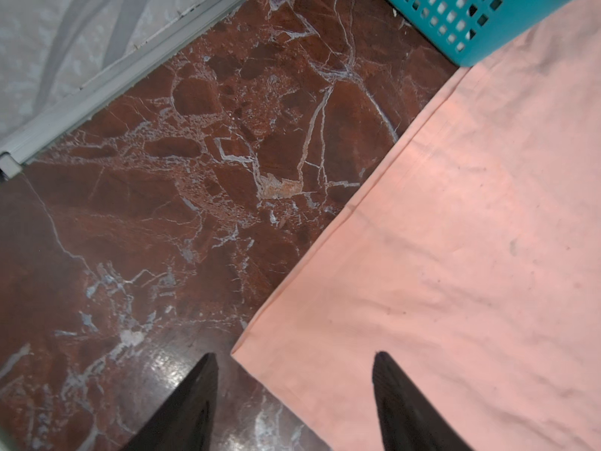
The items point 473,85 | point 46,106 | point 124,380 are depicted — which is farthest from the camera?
point 473,85

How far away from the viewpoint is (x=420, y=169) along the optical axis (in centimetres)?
21.5

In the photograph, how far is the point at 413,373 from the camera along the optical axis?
0.181 metres

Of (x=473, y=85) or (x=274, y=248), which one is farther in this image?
(x=473, y=85)

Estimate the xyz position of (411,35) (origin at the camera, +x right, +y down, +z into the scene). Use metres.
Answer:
(0.107, -0.171, 0.244)

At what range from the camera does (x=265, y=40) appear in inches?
8.65

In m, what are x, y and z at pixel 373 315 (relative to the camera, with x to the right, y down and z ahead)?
(0.053, 0.061, 0.185)

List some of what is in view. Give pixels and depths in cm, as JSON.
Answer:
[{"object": "teal basket", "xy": [482, 23], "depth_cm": 20.2}]

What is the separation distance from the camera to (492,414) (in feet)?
0.599

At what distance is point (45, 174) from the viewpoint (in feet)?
0.564

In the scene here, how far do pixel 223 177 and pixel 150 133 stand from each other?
0.207 ft

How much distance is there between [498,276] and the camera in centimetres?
20.5

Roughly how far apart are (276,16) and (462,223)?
0.768 feet

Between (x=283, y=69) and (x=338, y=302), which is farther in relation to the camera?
(x=283, y=69)

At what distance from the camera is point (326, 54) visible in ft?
0.740

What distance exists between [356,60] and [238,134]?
4.98 inches

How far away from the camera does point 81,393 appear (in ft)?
0.492

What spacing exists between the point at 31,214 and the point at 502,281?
347mm
